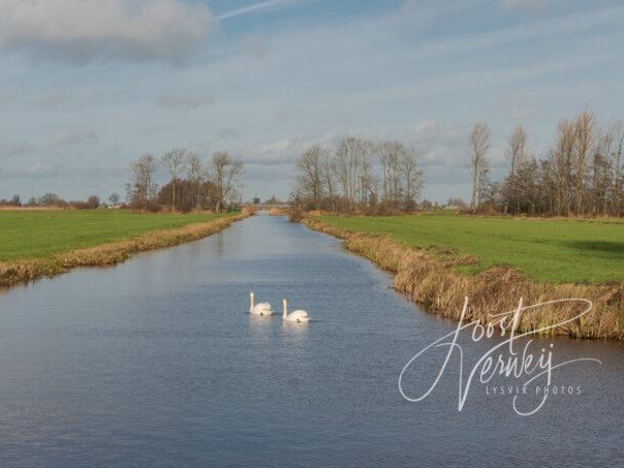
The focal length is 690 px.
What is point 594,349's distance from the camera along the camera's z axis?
50.6 ft

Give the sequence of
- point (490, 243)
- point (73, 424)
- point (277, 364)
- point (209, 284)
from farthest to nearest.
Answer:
1. point (490, 243)
2. point (209, 284)
3. point (277, 364)
4. point (73, 424)

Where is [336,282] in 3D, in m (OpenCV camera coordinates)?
(1.01, 2.03, 28.69)

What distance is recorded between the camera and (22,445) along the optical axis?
9310 millimetres

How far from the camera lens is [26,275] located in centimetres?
2928

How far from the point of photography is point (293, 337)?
16.8m

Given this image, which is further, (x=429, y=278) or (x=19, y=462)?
(x=429, y=278)

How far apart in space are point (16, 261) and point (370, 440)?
25434 millimetres

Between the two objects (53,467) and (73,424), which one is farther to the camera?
(73,424)

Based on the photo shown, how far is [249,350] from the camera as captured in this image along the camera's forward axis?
15213 mm

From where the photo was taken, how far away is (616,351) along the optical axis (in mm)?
15233

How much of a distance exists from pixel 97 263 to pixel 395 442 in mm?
30016

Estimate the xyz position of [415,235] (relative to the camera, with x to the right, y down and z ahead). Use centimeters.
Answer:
(831, 9, 5495)

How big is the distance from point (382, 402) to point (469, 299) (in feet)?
28.4

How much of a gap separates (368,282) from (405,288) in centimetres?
358

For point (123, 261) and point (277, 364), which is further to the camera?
point (123, 261)

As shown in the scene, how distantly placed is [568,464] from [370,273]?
24.0 m

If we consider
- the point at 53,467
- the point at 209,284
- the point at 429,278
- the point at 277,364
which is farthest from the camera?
the point at 209,284

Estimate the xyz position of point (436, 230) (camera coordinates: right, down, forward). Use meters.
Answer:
(11.46, -0.28, 63.17)

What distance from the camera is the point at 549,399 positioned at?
1192 cm

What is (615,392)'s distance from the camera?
1214 cm

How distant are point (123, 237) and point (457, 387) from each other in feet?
146

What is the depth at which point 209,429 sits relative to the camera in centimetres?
999
